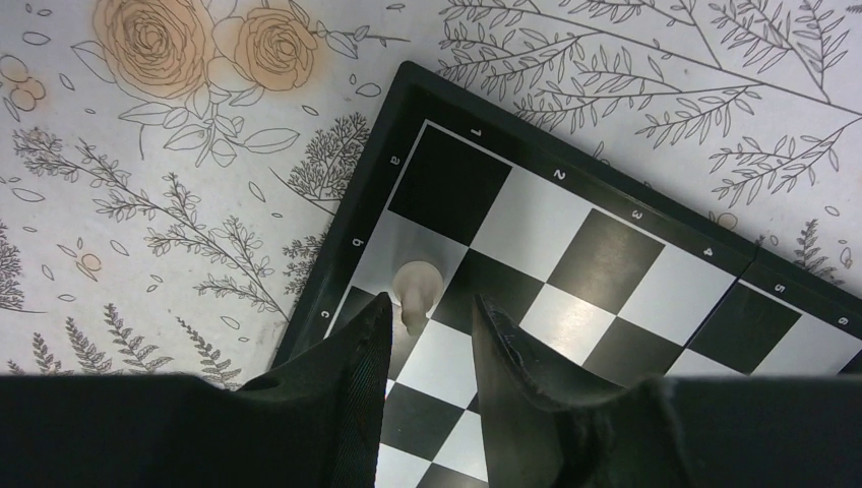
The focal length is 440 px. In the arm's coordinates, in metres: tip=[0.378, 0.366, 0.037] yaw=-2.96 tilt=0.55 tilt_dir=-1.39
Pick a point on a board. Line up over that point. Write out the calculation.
Board: at (635, 287)
Going straight down, the gripper lands at: (432, 297)
Gap right in the picture ≈ 0.074 m
Gap up in the picture ≈ 0.000 m
Picture right, in the arm's axes = (cos(yaw), sin(yaw)) = (cos(-2.96), sin(-2.96)) = (-0.984, -0.181)
Picture up, in the arm's axes = (-sin(yaw), cos(yaw)) = (0.181, -0.984)
Move = gap right × picture right + gap up × picture up = 0.074 × (-0.984, -0.181) + 0.000 × (0.181, -0.984) = (-0.073, -0.013) m
New position = tip + move = (0.378, 0.366) + (-0.073, -0.013) = (0.305, 0.353) m
Length of the move = √((-0.073)² + (-0.013)²) = 0.074 m
Lined up already (within 0.02 m)? 0.074 ≥ 0.02, so no
